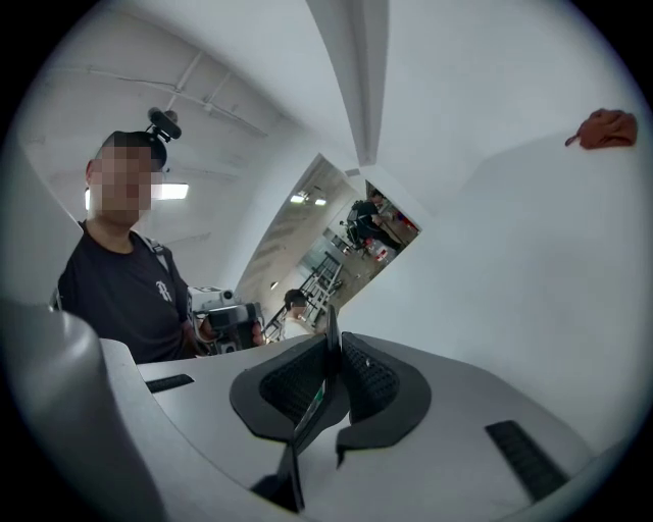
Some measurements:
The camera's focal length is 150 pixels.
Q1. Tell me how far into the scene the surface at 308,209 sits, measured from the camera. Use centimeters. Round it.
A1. approx. 439 cm

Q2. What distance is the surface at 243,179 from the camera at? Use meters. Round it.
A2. approx. 2.13 m

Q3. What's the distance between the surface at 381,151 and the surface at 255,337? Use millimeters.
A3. approx. 1545 mm

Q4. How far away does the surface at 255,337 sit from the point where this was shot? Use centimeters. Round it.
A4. approx. 22 cm

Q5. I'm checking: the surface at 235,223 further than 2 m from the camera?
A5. yes

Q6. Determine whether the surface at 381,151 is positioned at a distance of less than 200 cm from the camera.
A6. yes

